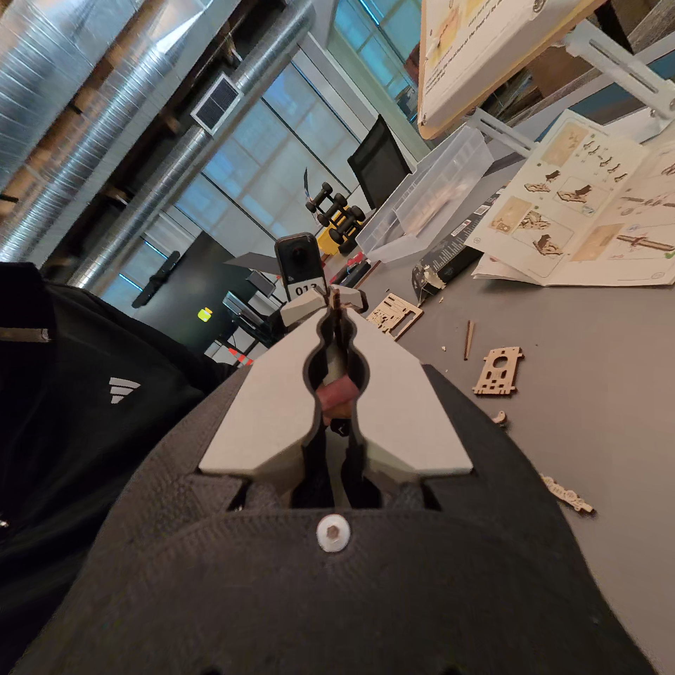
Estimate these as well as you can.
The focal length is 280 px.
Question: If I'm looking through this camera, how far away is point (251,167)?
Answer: 461.6 centimetres.

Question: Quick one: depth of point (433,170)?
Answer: 56.1 centimetres.

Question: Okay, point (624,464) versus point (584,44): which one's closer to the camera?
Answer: Point (624,464).

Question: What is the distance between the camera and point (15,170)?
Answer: 218.3 centimetres.

